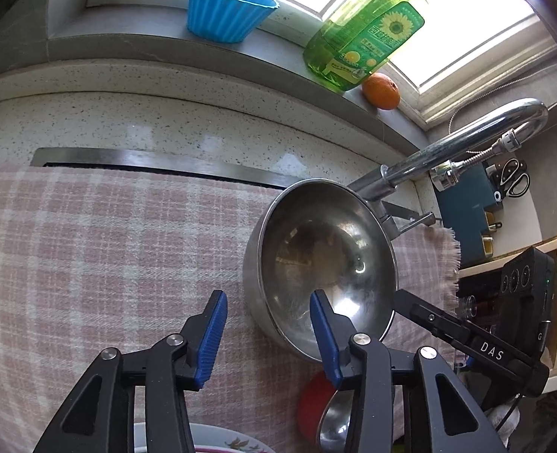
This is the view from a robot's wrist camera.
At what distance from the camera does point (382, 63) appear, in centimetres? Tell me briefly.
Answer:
The range from the camera to point (382, 63) is 23.9 centimetres.
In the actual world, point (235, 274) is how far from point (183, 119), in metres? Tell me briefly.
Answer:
Between point (235, 274) and point (183, 119), the distance is 0.200 metres.
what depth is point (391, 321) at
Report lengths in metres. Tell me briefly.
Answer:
The depth of point (391, 321) is 0.171 metres.
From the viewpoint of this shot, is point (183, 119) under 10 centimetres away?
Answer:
no
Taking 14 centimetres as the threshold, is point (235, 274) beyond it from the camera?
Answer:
yes
